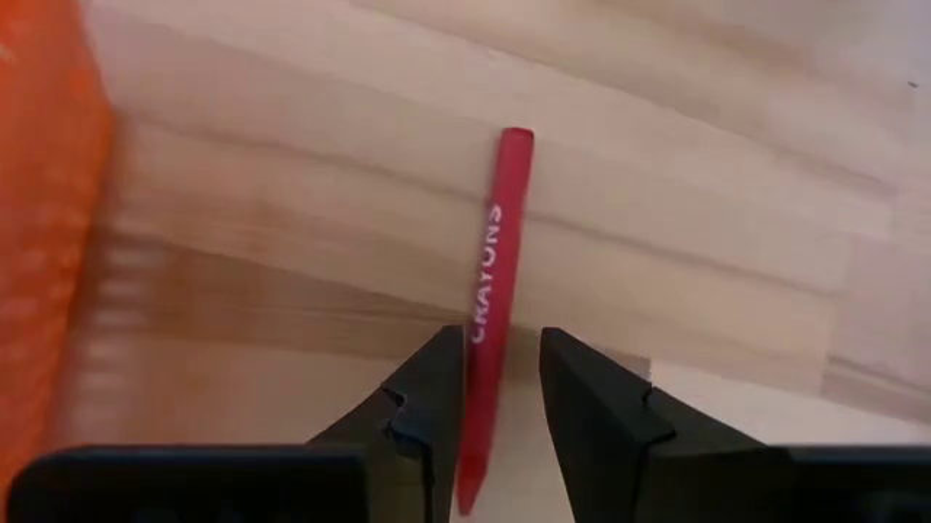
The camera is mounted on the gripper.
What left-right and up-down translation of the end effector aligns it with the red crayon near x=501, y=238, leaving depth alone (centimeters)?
0.2 left / 2.2 up
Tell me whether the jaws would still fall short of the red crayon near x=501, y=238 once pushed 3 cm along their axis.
no
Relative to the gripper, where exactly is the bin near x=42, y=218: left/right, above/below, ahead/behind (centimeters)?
8.5 left / 3.4 up / 1.6 back
